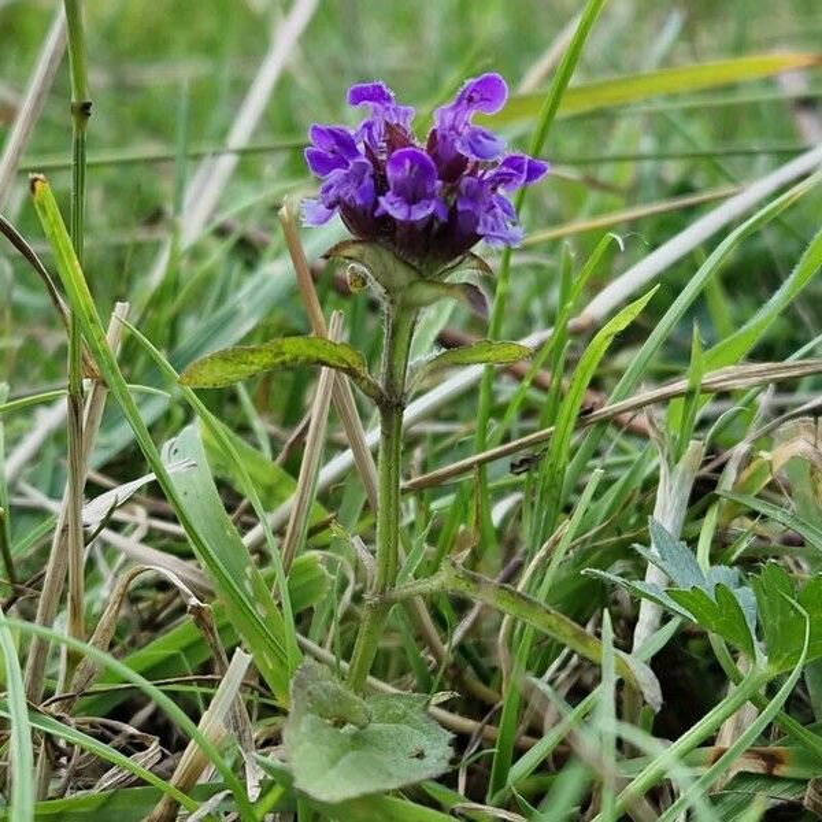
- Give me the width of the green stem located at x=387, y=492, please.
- Probably around 0.2 cm.
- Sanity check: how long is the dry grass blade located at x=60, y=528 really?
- 4.8 cm or so.
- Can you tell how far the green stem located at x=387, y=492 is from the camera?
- I'd estimate 21.2 cm.
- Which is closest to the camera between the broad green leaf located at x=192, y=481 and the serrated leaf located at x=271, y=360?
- The serrated leaf sits closer.
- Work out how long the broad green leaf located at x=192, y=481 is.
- About 6.6 cm.
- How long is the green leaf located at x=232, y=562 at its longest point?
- Looks like 3.3 cm.
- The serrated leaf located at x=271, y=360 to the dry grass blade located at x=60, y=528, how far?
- Roughly 4.1 cm in a straight line.
